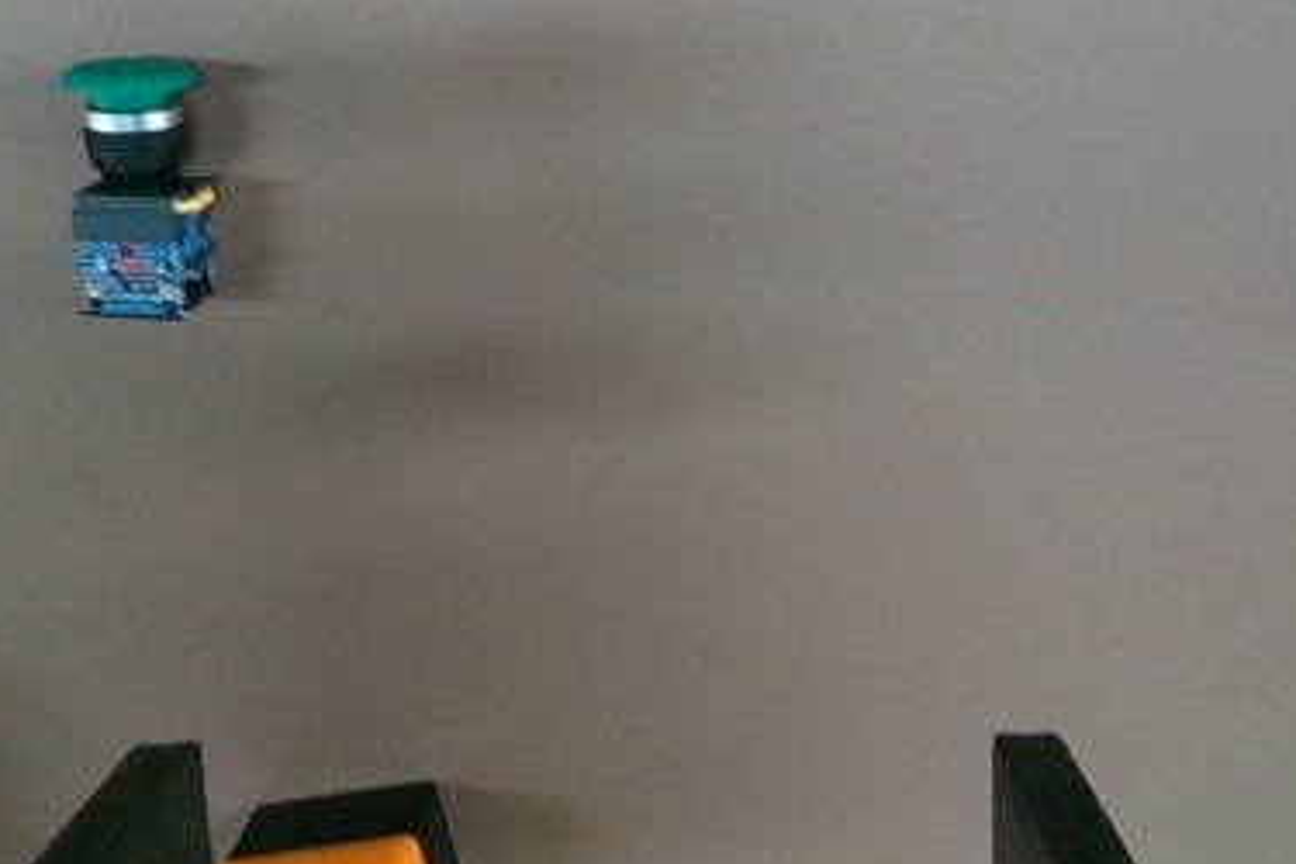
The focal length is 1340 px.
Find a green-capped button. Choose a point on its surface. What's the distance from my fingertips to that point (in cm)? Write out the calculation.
Where the fingertips would meet: at (600, 762), depth ≈ 16.4 cm
Green-capped button: at (108, 81), depth ≈ 39.6 cm
Forward = object depth - fingertip depth = 39.6 - 16.4 = 23.2 cm
Right of the fingertips ≈ -16.2 cm
Down from the fingertips ≈ -11.7 cm
Total distance = sqrt(forward^2 + right^2 + down^2) = sqrt(23.2^2 + (-16.2)^2 + (-11.7)^2) = 30.6 cm
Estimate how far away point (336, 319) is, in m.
0.442
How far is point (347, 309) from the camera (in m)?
0.440
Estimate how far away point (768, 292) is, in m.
0.432
